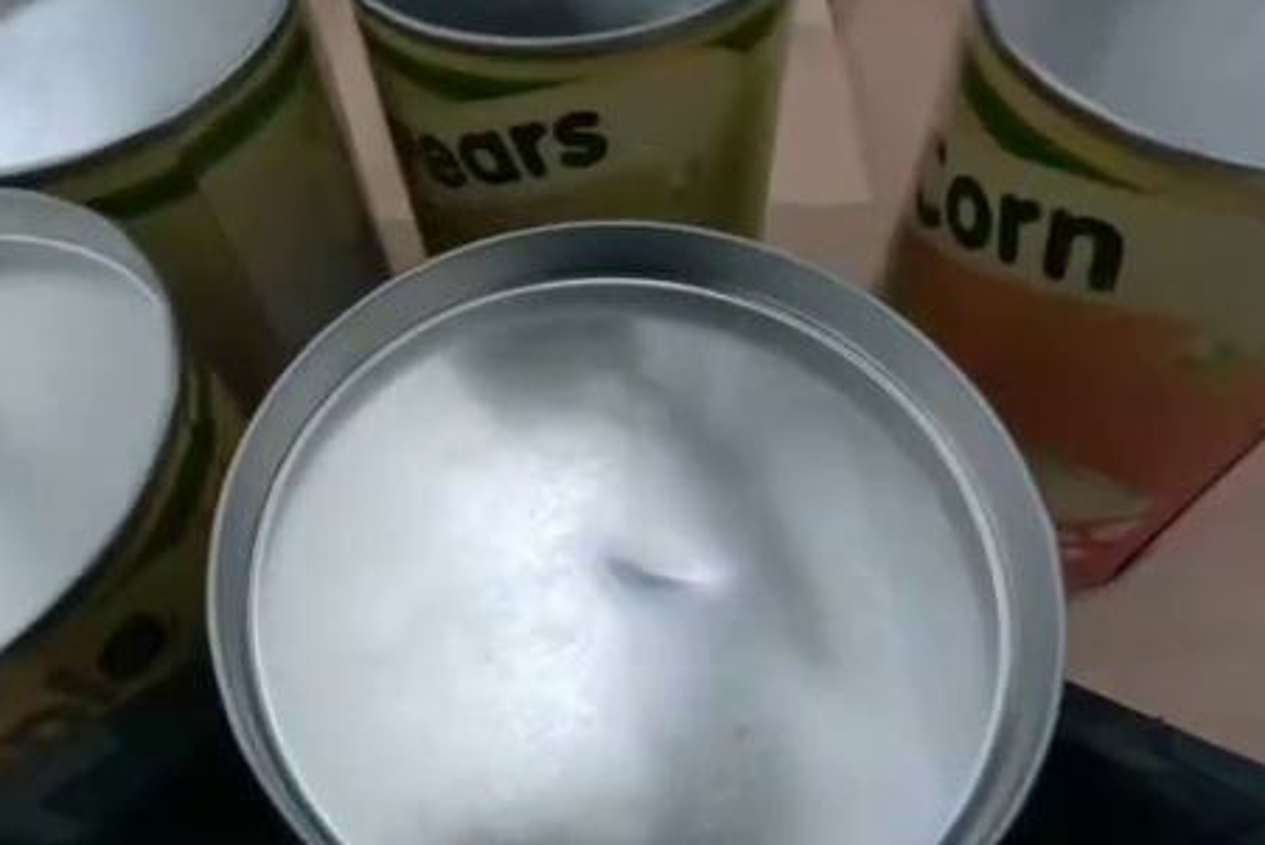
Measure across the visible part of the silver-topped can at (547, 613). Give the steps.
Actual span ≈ 7.2 cm
Endpoints: (208, 613), (1061, 613)
Span in the image = 1061 - 208 = 853 px
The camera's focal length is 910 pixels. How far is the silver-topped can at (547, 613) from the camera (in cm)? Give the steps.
Depth = focal length * actual span / span in the image = 910 * 7.2 / 853 = 7.7 cm
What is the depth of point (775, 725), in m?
0.07
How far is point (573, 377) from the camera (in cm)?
9.0
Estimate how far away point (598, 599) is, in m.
0.08
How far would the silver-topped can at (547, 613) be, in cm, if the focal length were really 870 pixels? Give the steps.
Depth = focal length * actual span / span in the image = 870 * 7.2 / 853 = 7.3 cm
